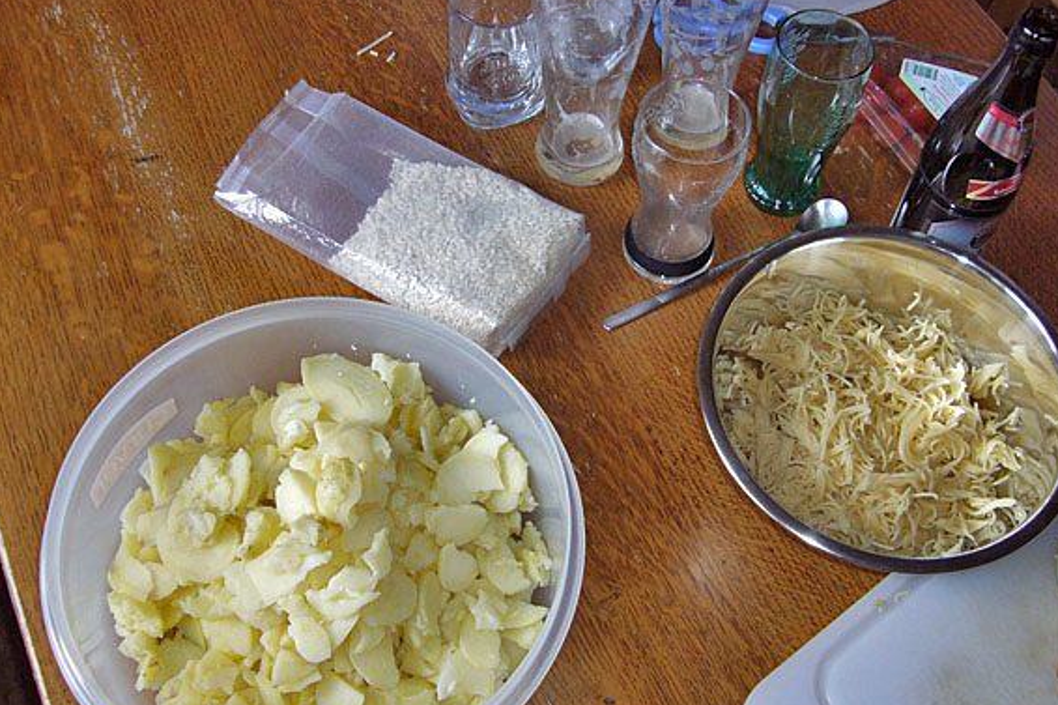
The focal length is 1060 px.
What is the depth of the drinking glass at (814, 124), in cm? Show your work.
Endpoints: (834, 11), (774, 215)
Actual span ≈ 16.6 cm
Span in pixels = √((834 − 774)² + (215 − 11)²) = 213 px
Distance from the camera = focal length × actual span / span in pixels = 1060 × 16.6 / 213 = 82.6 cm
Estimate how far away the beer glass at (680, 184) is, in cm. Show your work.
Endpoints: (667, 88), (650, 280)
Actual span ≈ 14.4 cm
Span in pixels = √((667 − 650)² + (280 − 88)²) = 193 px
Distance from the camera = focal length × actual span / span in pixels = 1060 × 14.4 / 193 = 79.1 cm
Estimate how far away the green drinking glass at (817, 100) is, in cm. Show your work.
Endpoints: (834, 11), (772, 215)
Actual span ≈ 16.7 cm
Span in pixels = √((834 − 772)² + (215 − 11)²) = 213 px
Distance from the camera = focal length × actual span / span in pixels = 1060 × 16.7 / 213 = 83.1 cm
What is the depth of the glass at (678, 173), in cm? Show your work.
Endpoints: (663, 85), (647, 279)
Actual span ≈ 14.5 cm
Span in pixels = √((663 − 647)² + (279 − 85)²) = 195 px
Distance from the camera = focal length × actual span / span in pixels = 1060 × 14.5 / 195 = 78.8 cm
